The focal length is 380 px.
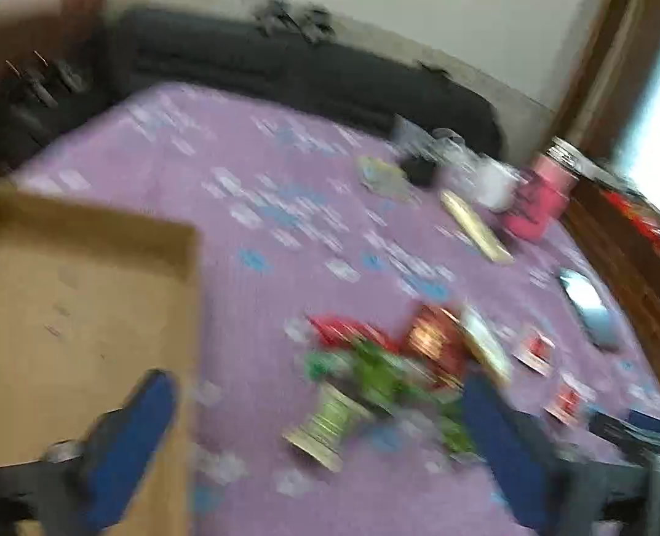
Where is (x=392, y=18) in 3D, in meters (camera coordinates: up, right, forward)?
(1.074, 0.279, 1.356)

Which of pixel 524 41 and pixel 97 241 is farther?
pixel 524 41

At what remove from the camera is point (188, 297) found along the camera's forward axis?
0.745 ft

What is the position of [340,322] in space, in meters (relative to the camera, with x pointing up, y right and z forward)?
(-0.042, 0.008, 0.287)

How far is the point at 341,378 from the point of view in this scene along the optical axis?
0.837 feet

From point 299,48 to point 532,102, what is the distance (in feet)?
3.827

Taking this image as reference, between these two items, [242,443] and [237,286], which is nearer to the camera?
[242,443]

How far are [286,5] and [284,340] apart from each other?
1513mm

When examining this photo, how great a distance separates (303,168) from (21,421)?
0.436m

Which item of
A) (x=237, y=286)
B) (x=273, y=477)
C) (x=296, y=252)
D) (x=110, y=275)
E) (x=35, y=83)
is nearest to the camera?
(x=273, y=477)

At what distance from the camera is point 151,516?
142mm

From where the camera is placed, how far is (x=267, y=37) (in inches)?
48.60

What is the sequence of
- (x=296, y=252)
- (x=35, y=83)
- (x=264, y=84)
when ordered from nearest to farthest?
(x=296, y=252)
(x=35, y=83)
(x=264, y=84)

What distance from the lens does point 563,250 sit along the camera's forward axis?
1.960ft

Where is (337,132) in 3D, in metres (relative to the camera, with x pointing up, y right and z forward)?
(0.247, 0.016, 0.659)

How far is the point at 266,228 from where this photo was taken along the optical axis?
366 millimetres

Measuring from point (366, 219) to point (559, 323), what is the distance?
10.99 inches

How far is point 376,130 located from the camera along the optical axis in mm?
1390

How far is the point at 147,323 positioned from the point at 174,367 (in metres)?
0.049

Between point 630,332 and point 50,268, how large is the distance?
74.2 cm

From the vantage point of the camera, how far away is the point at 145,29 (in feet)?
3.746

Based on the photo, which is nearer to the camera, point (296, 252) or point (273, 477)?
point (273, 477)

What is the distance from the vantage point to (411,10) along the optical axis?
4.362ft
